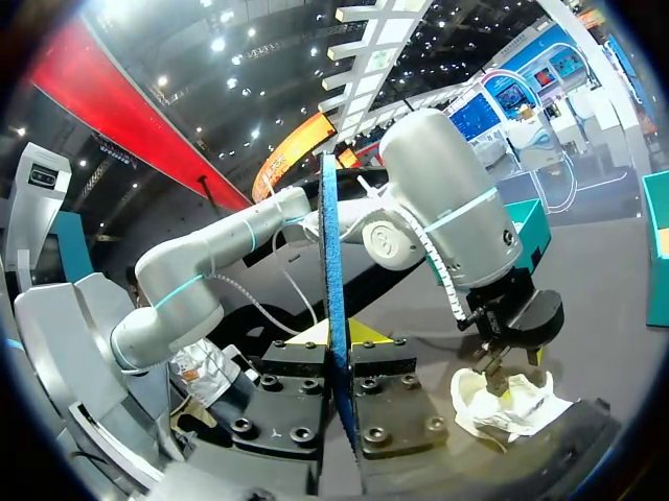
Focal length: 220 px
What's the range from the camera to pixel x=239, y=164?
About 6829 mm.

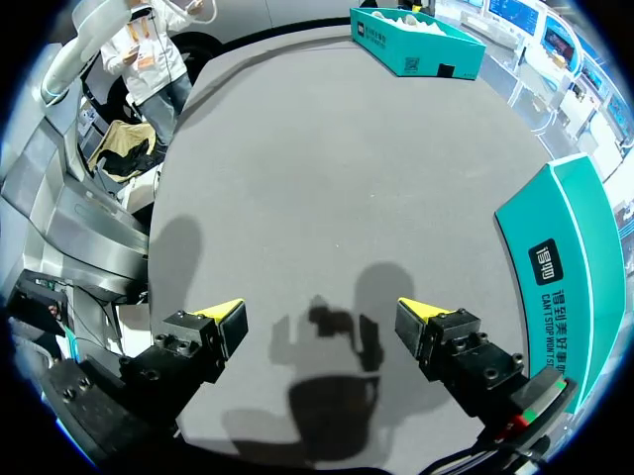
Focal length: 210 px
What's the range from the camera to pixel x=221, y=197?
About 324 mm.

